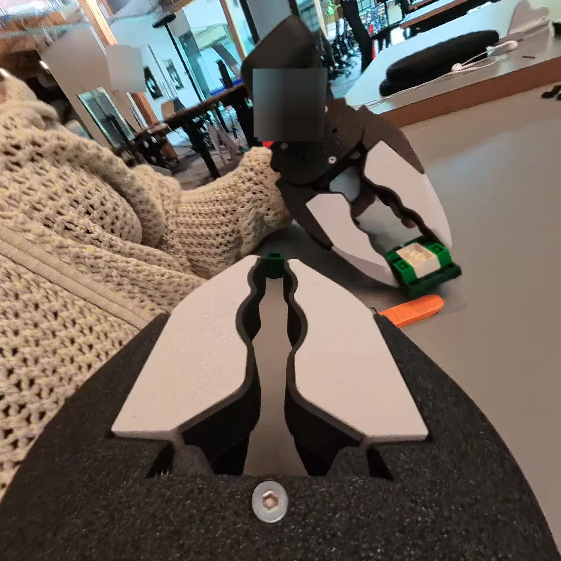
1. Tell me whether the spot at pixel [333, 389] is closer to the camera than the spot at pixel [302, 182].
yes
2. distance from camera to the spot at pixel [497, 380]?
approx. 16 centimeters
3. Tell me how far it is between the spot at pixel [497, 380] and the spot at pixel [333, 389].
approx. 14 centimeters
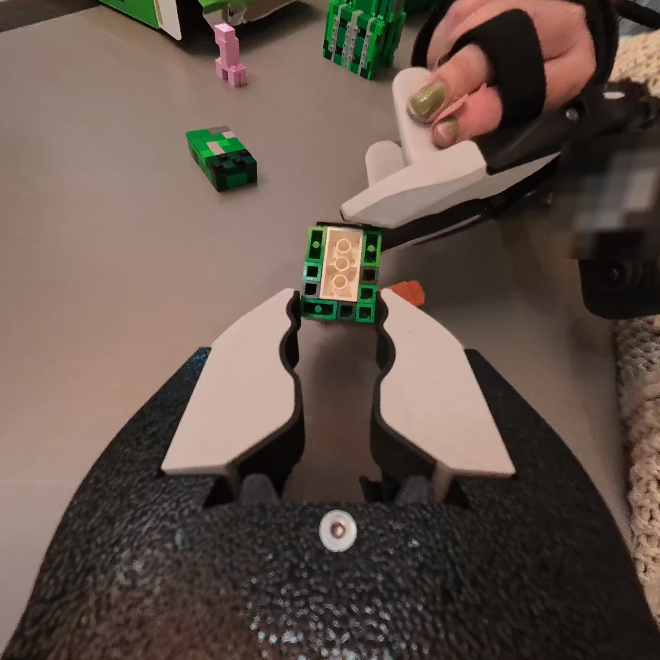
4. Tell me whether the spot at pixel [96, 651] is closer to the camera than the spot at pixel [170, 301].
yes
5. distance from camera to the spot at pixel [176, 229]?
approx. 20 centimeters
6. Tell me how far it is between the spot at pixel [213, 200] and the spot at pixel [96, 651].
approx. 23 centimeters
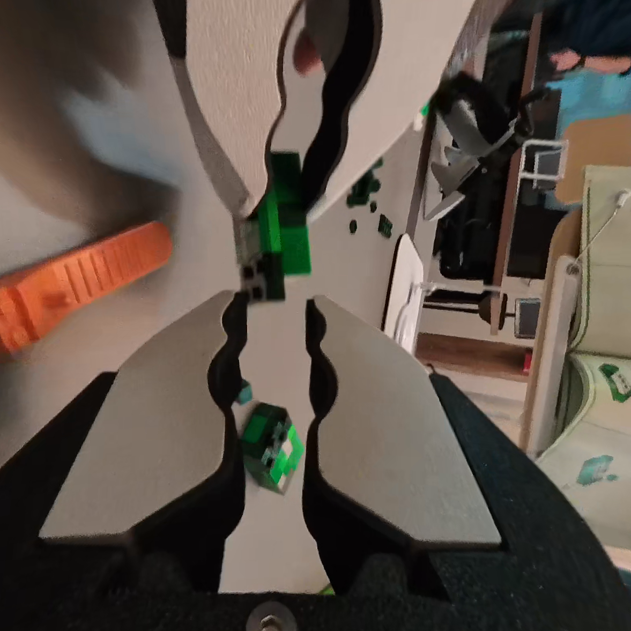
7. Tell me whether the spot at pixel [164, 438] is closer to the camera than the spot at pixel [179, 598].
no
8. distance from camera to the spot at pixel [430, 357]?
approx. 257 centimeters
9. Tell me how far it is between the spot at pixel [420, 475] and the spot at pixel [199, 143].
approx. 9 centimeters
